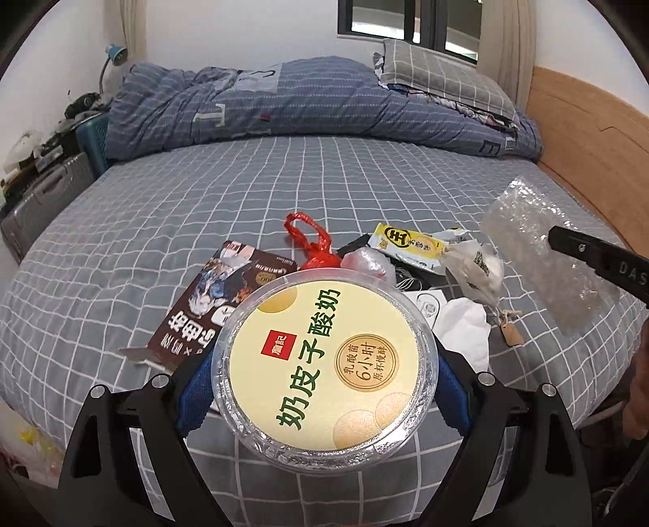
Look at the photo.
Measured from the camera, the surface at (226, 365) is 8.4 cm away.
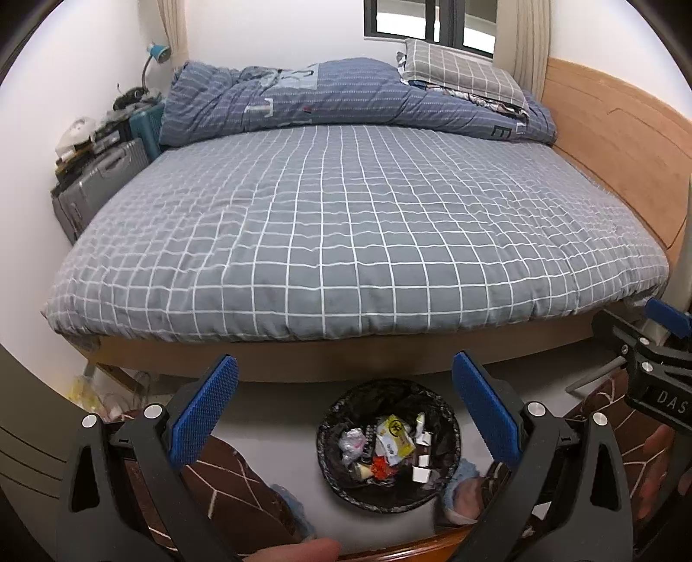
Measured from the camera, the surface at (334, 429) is 49.7 cm away.
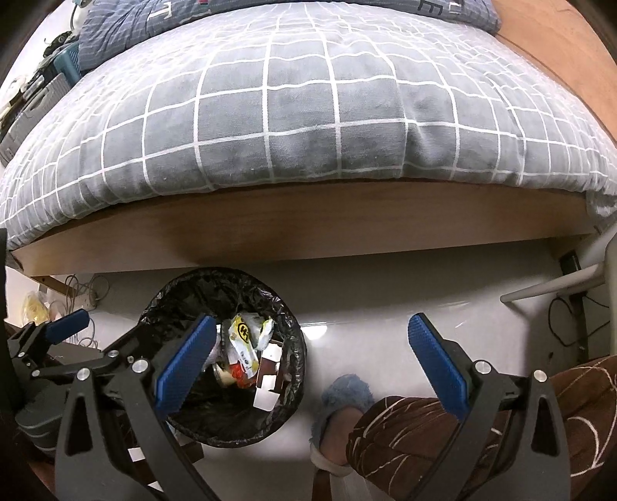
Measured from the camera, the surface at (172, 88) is 13.0 cm away.
